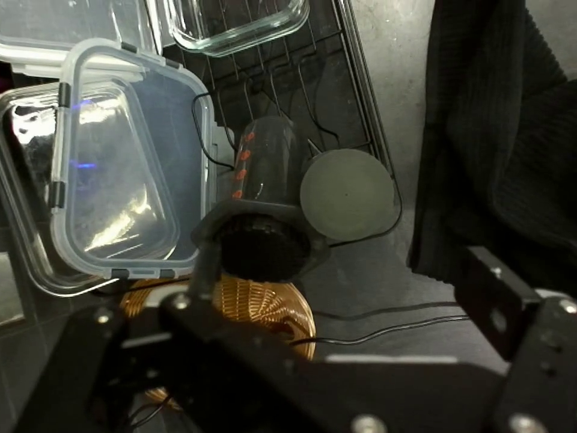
farther from camera (the black hexagonal flange @ (311, 251) vs the spot at pixel (294, 133)) ... spot at pixel (294, 133)
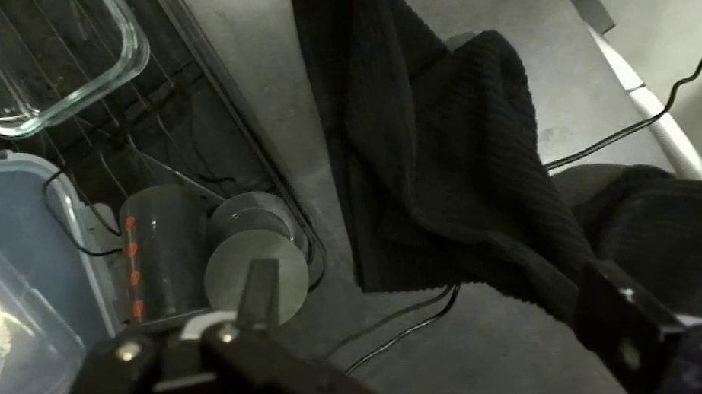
farther from camera (the black cloth @ (449, 170) vs the dark cup @ (166, 254)) ... black cloth
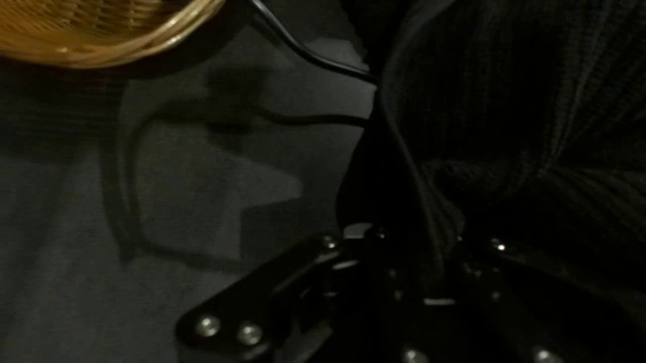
farther from camera (the spot at pixel (262, 340) vs the wicker basket @ (166, 37)) ... wicker basket @ (166, 37)
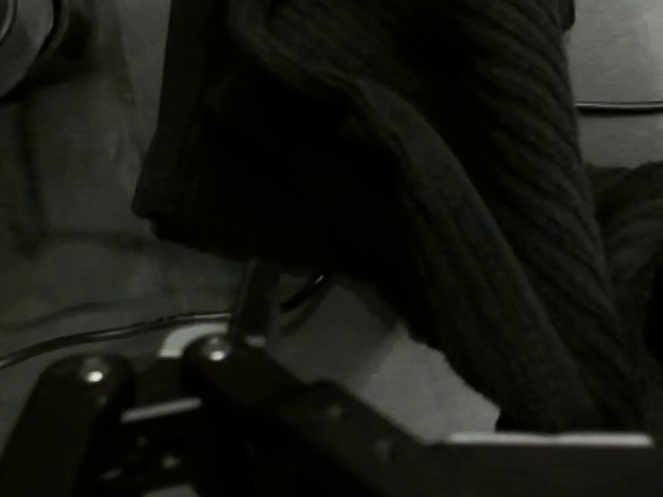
farther from camera (the ribbed black cloth @ (433, 19) vs the spot at pixel (182, 95)) ... spot at pixel (182, 95)
